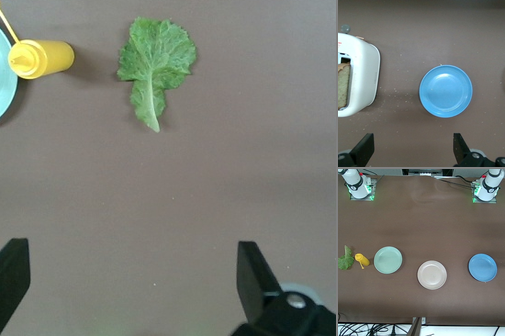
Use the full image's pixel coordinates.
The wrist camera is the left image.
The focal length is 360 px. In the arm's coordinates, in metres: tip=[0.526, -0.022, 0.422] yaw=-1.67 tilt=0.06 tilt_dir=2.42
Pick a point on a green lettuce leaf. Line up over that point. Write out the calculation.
Green lettuce leaf: pixel (156, 63)
Spot straight below the gripper: (159, 115)
Error right in the picture ≈ -0.004 m
Error up in the picture ≈ 0.083 m
Picture right, in the arm's axes = (cos(yaw), sin(yaw)) = (cos(-1.67), sin(-1.67)) = (-0.099, -0.995)
Picture up, in the arm's axes = (-sin(yaw), cos(yaw)) = (0.995, -0.099)
Move = error right × picture right + error up × picture up = -0.004 × (-0.099, -0.995) + 0.083 × (0.995, -0.099) = (0.083, -0.004) m
Target = tip + move = (0.526, -0.022) + (0.083, -0.004) = (0.609, -0.026) m
Distance to move = √(0.083² + (-0.004)²) = 0.083 m
Already lined up (within 0.02 m)? 0.083 ≥ 0.02, so no
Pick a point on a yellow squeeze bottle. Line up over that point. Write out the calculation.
Yellow squeeze bottle: pixel (42, 57)
Spot straight below the gripper: (159, 115)
Error right in the picture ≈ -0.137 m
Error up in the picture ≈ 0.093 m
Picture right, in the arm's axes = (cos(yaw), sin(yaw)) = (cos(-1.67), sin(-1.67)) = (-0.099, -0.995)
Picture up, in the arm's axes = (-sin(yaw), cos(yaw)) = (0.995, -0.099)
Move = error right × picture right + error up × picture up = -0.137 × (-0.099, -0.995) + 0.093 × (0.995, -0.099) = (0.106, 0.127) m
Target = tip + move = (0.526, -0.022) + (0.106, 0.127) = (0.632, 0.105) m
Distance to move = √(0.106² + 0.127²) = 0.165 m
Already lined up (within 0.02 m)? 0.165 ≥ 0.02, so no
